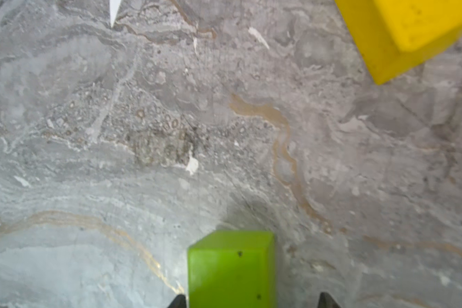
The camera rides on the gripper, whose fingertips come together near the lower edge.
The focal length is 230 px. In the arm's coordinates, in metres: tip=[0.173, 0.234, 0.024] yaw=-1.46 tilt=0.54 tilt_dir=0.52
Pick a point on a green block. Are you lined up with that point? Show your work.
Green block: pixel (231, 269)
Going straight down, the gripper lands at: (255, 307)
Offset right in the image ≈ -0.005 m
Offset up in the image ≈ 0.020 m
Image right, in the arm's axes = (cos(yaw), sin(yaw)) = (cos(-1.46), sin(-1.46)) = (0.111, -0.994)
Image up, in the arm's axes = (-sin(yaw), cos(yaw)) = (0.994, 0.111)
Move = offset right × image right + offset up × image up = -0.005 × (0.111, -0.994) + 0.020 × (0.994, 0.111) = (0.019, 0.007) m
New position = tip + move = (0.173, 0.234) + (0.019, 0.007) = (0.192, 0.241) m
Length of the move = √(0.019² + 0.007²) = 0.02025 m
Lined up (within 0.02 m)? 0.02025 ≥ 0.02, so no
